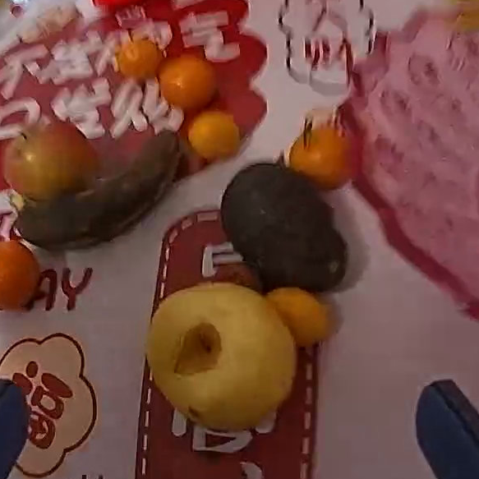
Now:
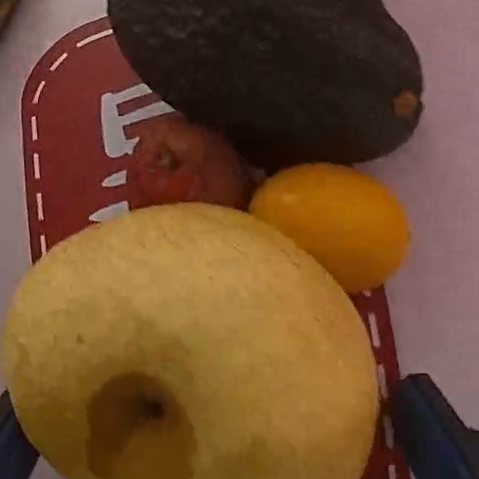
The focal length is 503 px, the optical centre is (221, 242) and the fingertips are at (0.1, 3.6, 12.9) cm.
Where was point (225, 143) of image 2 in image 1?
[257, 275]
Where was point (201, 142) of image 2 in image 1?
[248, 273]
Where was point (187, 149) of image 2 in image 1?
[242, 275]
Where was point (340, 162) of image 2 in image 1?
[304, 289]
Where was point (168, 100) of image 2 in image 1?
[240, 252]
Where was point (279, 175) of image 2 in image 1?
[277, 289]
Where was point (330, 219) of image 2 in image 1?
[296, 310]
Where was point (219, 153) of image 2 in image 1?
[254, 279]
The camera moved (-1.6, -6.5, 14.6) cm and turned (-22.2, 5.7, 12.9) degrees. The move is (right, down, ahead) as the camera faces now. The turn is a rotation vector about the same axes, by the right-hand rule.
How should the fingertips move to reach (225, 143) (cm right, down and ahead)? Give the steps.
Same point in image 1: (257, 275)
Lens distortion: small
Without the rotation = (257, 275) rotated by (22.2, -5.7, -12.9) degrees = (191, 72)
Shift in y = 72 - 143 = -71 px
Pixels from centre = 72 - 242 = -170 px
Depth = (focal length · move down - pixels from centre · move ahead) / shift = (503 · (-6.5) - (-170) · 14.6) / (-71) = (-3269.5 - (-2482)) / (-71) = -787.5 / (-71) = 11.1 cm
Right of the camera = (x - centre x) · depth / focal length = (225 - 221) · 11.1 / 503 = 0.1 cm
Down from the camera = (y - centre y) · depth / focal length = (143 - 242) · 11.1 / 503 = -2.2 cm
Offset = (right, down, depth) - fingertips = (0.1, -2.2, 11.1) - (0.1, 3.6, 12.9) = (0.0, -5.8, -1.8) cm
Is that point where the fingertips would close? no
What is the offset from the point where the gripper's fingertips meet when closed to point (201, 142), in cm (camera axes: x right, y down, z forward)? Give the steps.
Same point in image 1: (248, 273)
Lens distortion: small
Without the rotation = (248, 273) rotated by (22.2, -5.7, -12.9) degrees = (181, 72)
Shift in y = 72 - 142 = -70 px
Pixels from centre = 72 - 242 = -170 px
Depth = (focal length · move down - pixels from centre · move ahead) / shift = (503 · (-6.5) - (-170) · 14.6) / (-70) = (-3269.5 - (-2482)) / (-70) = -787.5 / (-70) = 11.2 cm
Right of the camera = (x - centre x) · depth / focal length = (201 - 221) · 11.2 / 503 = -0.4 cm
Down from the camera = (y - centre y) · depth / focal length = (142 - 242) · 11.2 / 503 = -2.2 cm
Offset = (right, down, depth) - fingertips = (-0.4, -2.2, 11.2) - (0.1, 3.6, 12.9) = (-0.5, -5.8, -1.7) cm
Is that point where the fingertips would close? no
